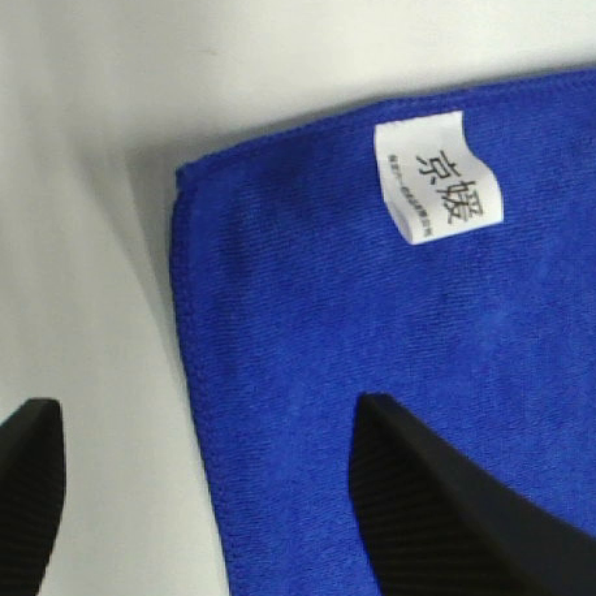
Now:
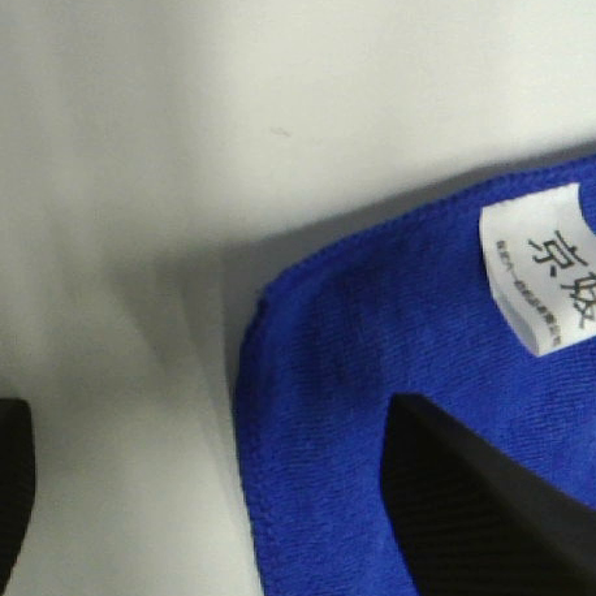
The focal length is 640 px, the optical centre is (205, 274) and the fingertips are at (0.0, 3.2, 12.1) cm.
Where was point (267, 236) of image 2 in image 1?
[197, 136]
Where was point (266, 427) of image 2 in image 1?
[198, 298]
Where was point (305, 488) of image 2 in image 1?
[231, 354]
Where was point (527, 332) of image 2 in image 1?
[405, 225]
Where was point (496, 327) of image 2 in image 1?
[392, 232]
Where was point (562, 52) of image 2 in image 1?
[449, 2]
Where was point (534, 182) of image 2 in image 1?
[419, 107]
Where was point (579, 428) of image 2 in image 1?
[468, 326]
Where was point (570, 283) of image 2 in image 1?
[444, 188]
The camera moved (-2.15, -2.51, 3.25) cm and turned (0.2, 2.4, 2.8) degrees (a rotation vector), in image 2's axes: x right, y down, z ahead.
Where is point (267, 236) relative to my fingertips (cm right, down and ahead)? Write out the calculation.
Match in image 1: (197, 136)
Lens distortion: small
With the camera's turn undone = (197, 136) rotated by (-0.2, -2.4, -2.8) degrees = (163, 139)
Parallax in x = 163 − 267 = -104 px
Pixels from centre = 163 − 205 = -42 px
Depth = (focal length × move right − pixels from centre × move ahead) ÷ parallax = (640 × (-2.15) − (-42) × 3.25) ÷ (-104) = (-1376 − (-136.5)) ÷ (-104) = -1239.5 ÷ (-104) = 11.9 cm
Right of the camera = (x − centre x) × depth ÷ focal length = (267 − 205) × 11.9 ÷ 640 = 1.2 cm
Down from the camera = (y − centre y) × depth ÷ focal length = (236 − 274) × 11.9 ÷ 640 = -0.7 cm
From the fingertips = (right, down, depth) − fingertips = (1.2, -0.7, 11.9) − (0.0, 3.2, 12.1) = (1.2, -3.9, -0.2) cm
Would the fingertips close on that exact spot? no
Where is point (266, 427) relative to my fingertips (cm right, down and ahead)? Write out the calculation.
Match in image 1: (198, 298)
Lens distortion: small
With the camera's turn undone = (198, 298) rotated by (-0.2, -2.4, -2.8) degrees = (172, 301)
Parallax in y = 301 − 427 = -126 px
Pixels from centre = 301 − 274 = 27 px
Depth = (focal length × move down − pixels from centre × move ahead) ÷ parallax = (640 × (-2.51) − 27 × 3.25) ÷ (-126) = (-1606.4 − 87.75) ÷ (-126) = -1694.15 ÷ (-126) = 13.4 cm
Right of the camera = (x − centre x) × depth ÷ focal length = (266 − 205) × 13.4 ÷ 640 = 1.3 cm
Down from the camera = (y − centre y) × depth ÷ focal length = (427 − 274) × 13.4 ÷ 640 = 3.2 cm
From the fingertips = (right, down, depth) − fingertips = (1.3, 3.2, 13.4) − (0.0, 3.2, 12.1) = (1.3, 0.0, 1.3) cm
Would the fingertips close on that exact spot? maybe
